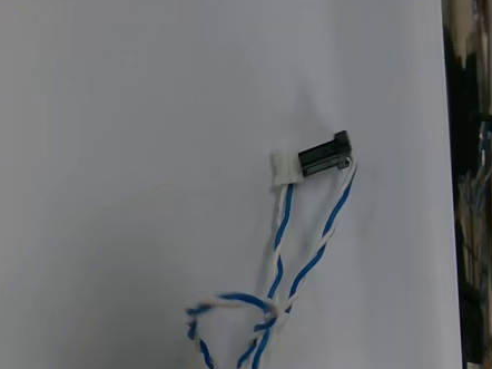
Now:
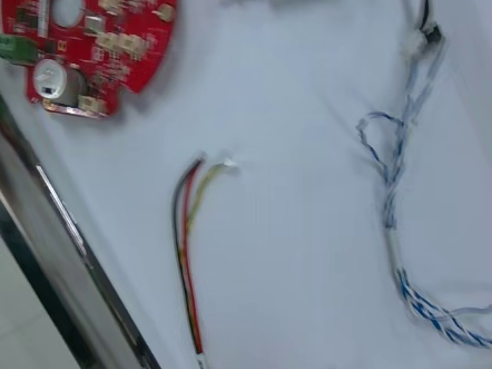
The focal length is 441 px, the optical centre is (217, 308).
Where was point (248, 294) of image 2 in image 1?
out of view
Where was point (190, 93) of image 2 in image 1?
out of view
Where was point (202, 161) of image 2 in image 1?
out of view
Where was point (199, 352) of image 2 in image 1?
out of view
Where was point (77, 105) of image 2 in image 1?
out of view
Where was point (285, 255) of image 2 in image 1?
out of view
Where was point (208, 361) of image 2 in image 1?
out of view
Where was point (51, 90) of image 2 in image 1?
out of view
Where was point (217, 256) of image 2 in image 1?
out of view
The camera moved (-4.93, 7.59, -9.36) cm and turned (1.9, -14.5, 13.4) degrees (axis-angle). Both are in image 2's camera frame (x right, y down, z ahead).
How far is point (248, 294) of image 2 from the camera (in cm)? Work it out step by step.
In image 1: out of view, so can't triangulate
Depth by eye ≈ 22.4 cm
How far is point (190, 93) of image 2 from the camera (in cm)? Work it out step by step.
In image 1: out of view, so can't triangulate
Depth by eye ≈ 20.2 cm
